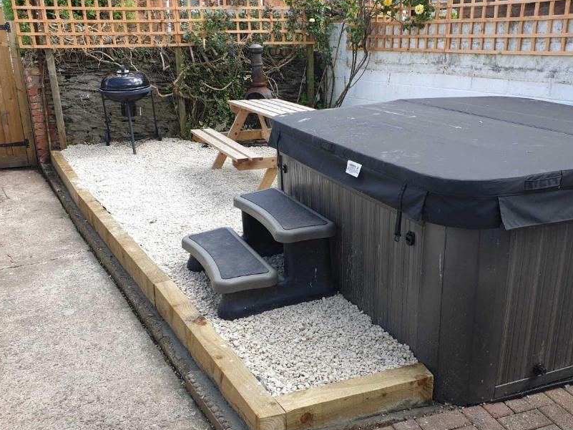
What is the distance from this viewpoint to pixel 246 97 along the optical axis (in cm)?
751

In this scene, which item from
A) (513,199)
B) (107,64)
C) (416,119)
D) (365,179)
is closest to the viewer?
(513,199)

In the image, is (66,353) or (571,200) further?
(66,353)

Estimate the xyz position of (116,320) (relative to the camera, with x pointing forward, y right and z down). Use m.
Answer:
(3.45, -0.98, 0.61)

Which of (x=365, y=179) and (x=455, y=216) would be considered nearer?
(x=455, y=216)

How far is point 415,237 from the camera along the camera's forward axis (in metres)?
2.38

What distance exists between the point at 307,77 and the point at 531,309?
625 centimetres

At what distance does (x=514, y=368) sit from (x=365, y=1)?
567 cm

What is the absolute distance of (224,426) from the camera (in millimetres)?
2347

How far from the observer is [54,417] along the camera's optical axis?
2.55 meters

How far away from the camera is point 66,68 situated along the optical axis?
22.9 ft

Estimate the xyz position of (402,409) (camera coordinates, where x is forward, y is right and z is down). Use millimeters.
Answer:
(2365, 474, 796)

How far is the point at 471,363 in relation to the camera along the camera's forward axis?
229cm

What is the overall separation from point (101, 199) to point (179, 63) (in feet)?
9.01

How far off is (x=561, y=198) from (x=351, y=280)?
1.22m

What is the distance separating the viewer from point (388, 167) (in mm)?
2418

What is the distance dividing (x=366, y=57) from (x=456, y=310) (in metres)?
5.50

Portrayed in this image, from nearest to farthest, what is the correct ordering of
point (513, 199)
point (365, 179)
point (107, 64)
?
point (513, 199), point (365, 179), point (107, 64)

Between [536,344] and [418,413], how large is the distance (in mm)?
562

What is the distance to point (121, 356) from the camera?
3.05 meters

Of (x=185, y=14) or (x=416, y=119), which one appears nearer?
(x=416, y=119)

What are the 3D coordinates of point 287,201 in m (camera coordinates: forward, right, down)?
(3.46, 0.01, -0.08)

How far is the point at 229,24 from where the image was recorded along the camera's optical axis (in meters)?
7.39
